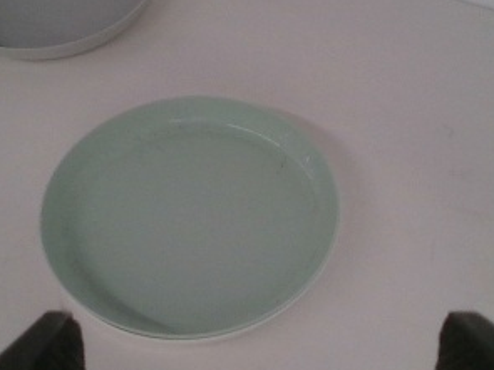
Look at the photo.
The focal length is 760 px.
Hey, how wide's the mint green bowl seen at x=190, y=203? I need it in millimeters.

188 mm

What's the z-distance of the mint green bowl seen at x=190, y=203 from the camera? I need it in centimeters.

50.7 cm

